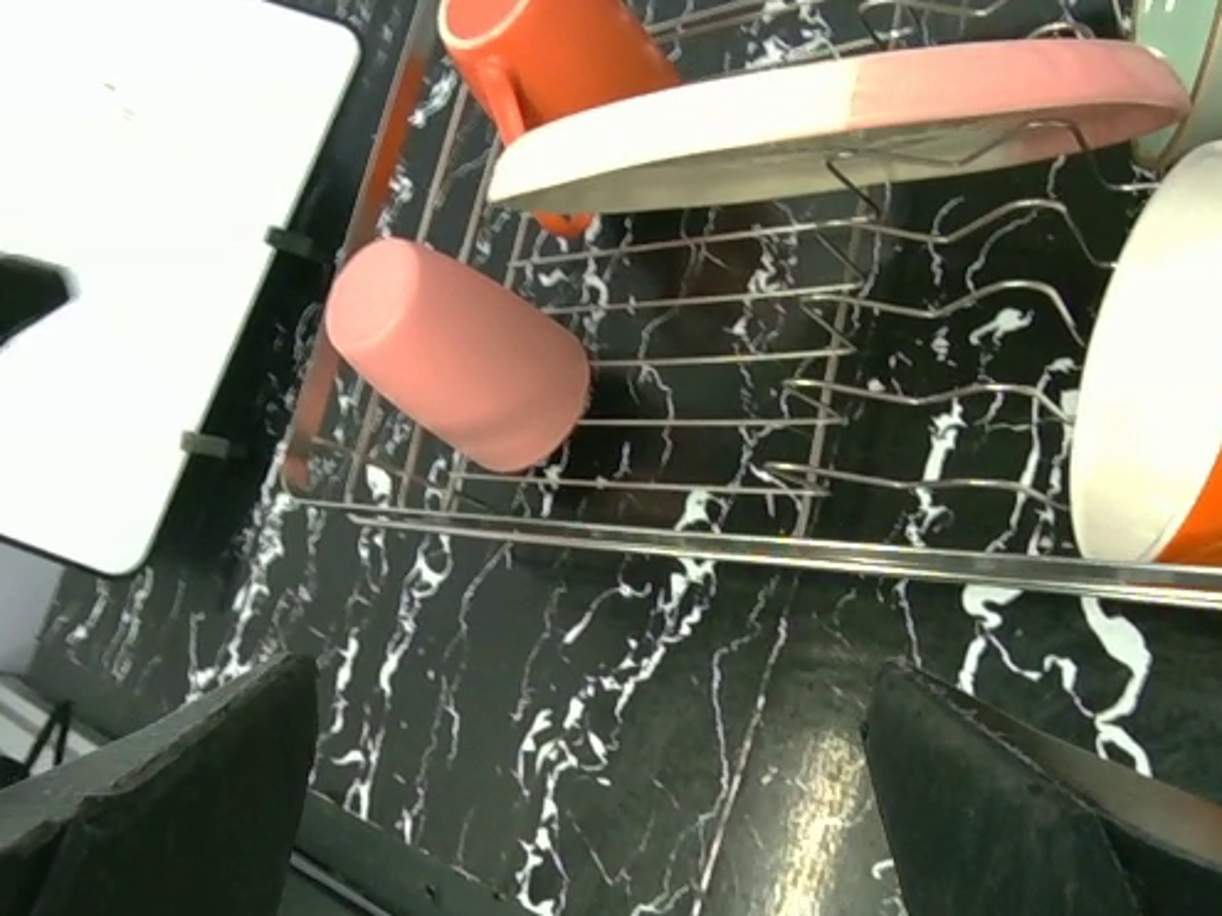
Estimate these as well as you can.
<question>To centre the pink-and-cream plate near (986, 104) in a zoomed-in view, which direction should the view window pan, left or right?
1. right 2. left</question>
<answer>1</answer>
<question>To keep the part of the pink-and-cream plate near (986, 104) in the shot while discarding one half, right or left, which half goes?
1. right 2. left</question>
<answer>2</answer>
